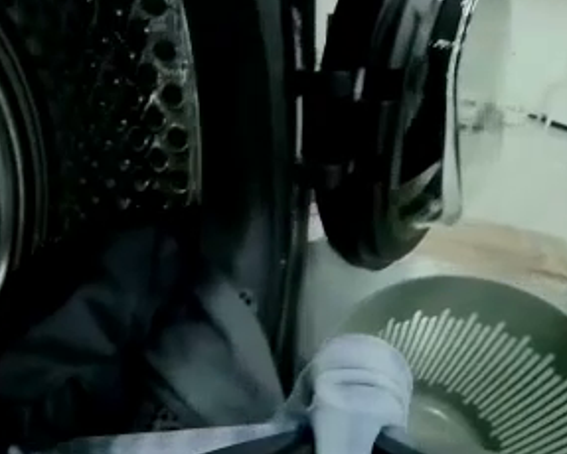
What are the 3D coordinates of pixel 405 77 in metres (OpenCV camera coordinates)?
(0.086, -0.114, 0.204)

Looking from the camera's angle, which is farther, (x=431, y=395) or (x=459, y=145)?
(x=431, y=395)

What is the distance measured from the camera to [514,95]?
4276 millimetres

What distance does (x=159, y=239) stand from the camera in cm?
27.4

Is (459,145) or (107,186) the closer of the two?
(459,145)

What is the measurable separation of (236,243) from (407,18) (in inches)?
8.12

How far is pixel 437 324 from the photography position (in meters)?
0.354

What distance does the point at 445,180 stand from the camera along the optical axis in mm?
256

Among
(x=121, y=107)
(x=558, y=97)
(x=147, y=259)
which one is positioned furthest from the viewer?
(x=558, y=97)

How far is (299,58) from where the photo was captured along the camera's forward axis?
18.8 cm

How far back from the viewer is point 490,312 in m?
0.317

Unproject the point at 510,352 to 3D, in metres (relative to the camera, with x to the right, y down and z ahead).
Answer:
(0.309, 0.163, 0.311)

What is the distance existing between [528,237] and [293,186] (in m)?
1.400

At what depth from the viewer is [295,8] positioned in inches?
6.71

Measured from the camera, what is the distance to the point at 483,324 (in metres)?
0.329

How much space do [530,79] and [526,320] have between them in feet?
20.014

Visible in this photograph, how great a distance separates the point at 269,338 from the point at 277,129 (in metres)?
0.173

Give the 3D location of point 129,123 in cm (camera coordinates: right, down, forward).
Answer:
(-18.7, -12.9, 35.3)

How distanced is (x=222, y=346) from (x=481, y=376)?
40.5 cm

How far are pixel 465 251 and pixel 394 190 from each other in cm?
88.4

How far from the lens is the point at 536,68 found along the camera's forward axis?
3909mm

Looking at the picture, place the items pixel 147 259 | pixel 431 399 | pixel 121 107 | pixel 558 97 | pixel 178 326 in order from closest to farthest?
pixel 178 326, pixel 147 259, pixel 121 107, pixel 431 399, pixel 558 97

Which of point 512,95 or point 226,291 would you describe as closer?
point 226,291
